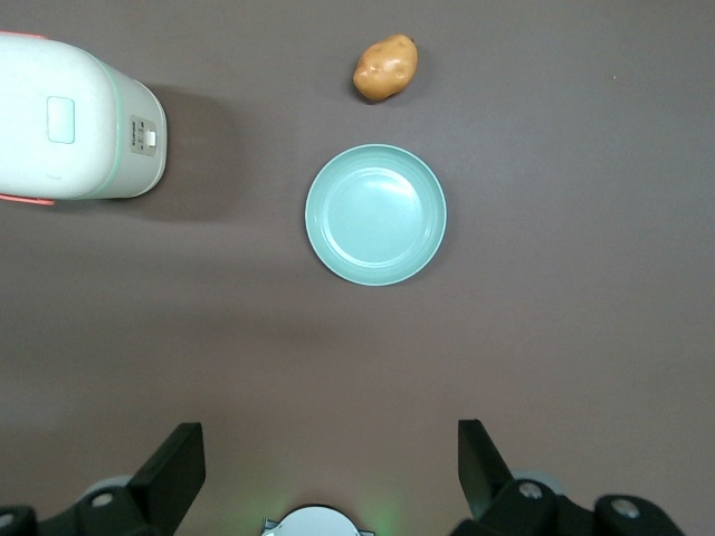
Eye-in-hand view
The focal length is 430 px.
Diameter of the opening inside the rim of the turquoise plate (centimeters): 18.4cm
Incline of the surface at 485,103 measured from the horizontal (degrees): 0°
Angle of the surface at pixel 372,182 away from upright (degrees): 88°
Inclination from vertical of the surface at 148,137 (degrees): 3°
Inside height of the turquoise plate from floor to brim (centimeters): 1.5cm
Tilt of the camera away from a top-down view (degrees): 9°
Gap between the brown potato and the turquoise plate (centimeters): 5.4cm
